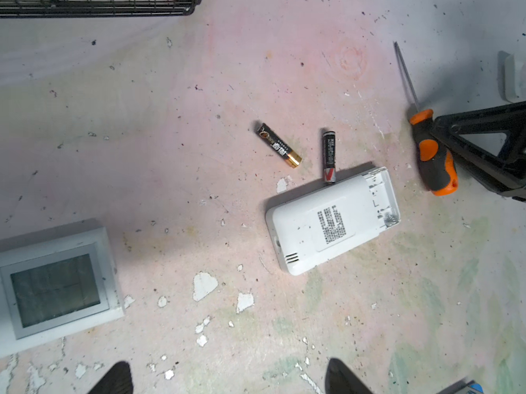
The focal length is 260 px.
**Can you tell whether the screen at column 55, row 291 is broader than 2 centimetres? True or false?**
true

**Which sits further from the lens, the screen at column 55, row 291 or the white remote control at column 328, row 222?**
the white remote control

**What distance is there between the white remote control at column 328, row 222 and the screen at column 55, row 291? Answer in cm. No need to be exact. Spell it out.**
twenty centimetres

